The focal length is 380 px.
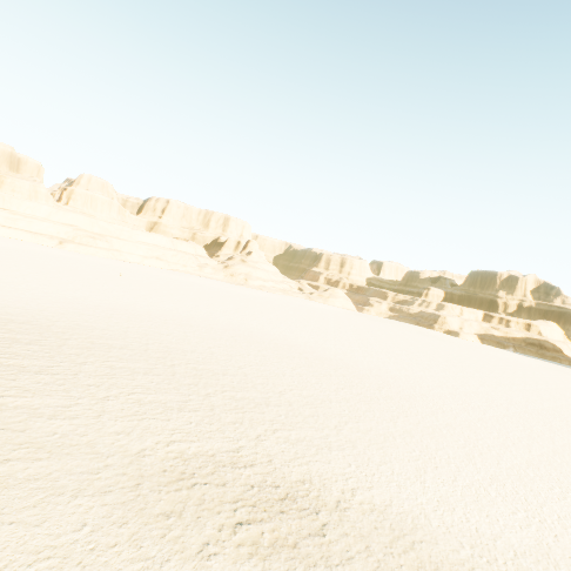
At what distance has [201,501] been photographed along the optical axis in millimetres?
8738

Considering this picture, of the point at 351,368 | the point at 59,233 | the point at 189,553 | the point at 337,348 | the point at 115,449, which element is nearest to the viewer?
the point at 189,553

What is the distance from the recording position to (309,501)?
9.53 m

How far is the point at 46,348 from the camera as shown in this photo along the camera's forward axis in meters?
16.9

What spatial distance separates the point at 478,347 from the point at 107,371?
7582 centimetres

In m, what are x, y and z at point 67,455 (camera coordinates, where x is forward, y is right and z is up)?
(9.50, -5.06, -3.99)

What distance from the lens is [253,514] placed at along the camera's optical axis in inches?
340

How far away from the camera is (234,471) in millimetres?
10194

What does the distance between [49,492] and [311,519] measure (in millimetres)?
5482

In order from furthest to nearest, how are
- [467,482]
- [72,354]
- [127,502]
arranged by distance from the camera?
1. [72,354]
2. [467,482]
3. [127,502]

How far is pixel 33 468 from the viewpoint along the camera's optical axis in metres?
8.78

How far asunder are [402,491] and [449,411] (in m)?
11.6

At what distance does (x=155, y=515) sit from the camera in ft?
26.3

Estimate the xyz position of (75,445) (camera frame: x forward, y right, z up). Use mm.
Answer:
(9967, -5120, -3969)

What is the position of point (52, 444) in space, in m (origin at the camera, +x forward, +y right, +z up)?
(9.81, -5.59, -3.86)

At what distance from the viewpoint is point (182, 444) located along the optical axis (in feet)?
36.3

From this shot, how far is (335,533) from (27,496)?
247 inches

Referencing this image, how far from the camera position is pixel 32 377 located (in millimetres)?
13577

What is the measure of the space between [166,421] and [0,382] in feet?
17.4

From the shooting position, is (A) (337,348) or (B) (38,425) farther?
(A) (337,348)

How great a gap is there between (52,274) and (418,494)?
135 feet

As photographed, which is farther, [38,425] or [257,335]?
[257,335]
